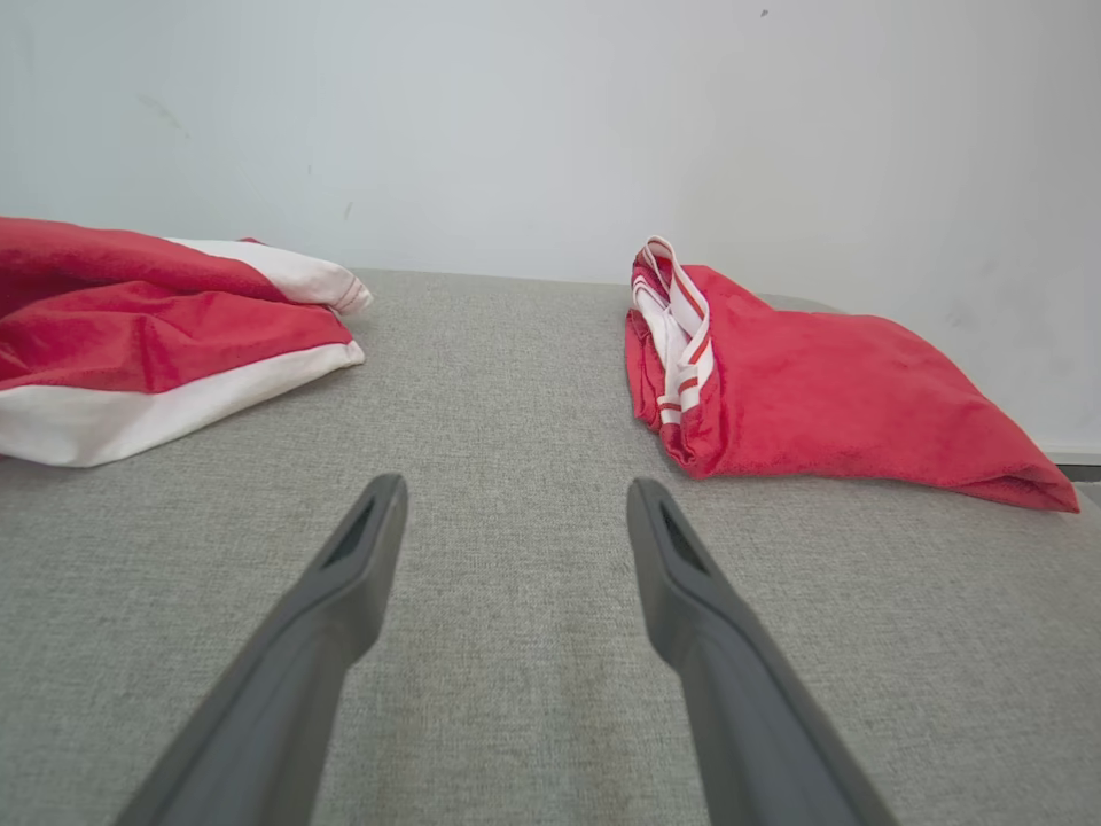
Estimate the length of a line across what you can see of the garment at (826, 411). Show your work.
Actual size ≈ 22.9 cm
Opposite edges: (627, 339), (1077, 502)
Size in the image = sqrt((1077 - 627)^2 + (502 - 339)^2) = 479 px
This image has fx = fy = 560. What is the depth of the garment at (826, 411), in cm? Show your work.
Distance from the camera = focal length * actual size / size in the image = 560 * 22.9 / 479 = 26.8 cm
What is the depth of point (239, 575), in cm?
18.0
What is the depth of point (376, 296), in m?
0.36
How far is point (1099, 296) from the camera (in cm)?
64.7
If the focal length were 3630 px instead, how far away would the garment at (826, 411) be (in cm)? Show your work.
Distance from the camera = focal length * actual size / size in the image = 3630 * 22.9 / 479 = 173.5 cm
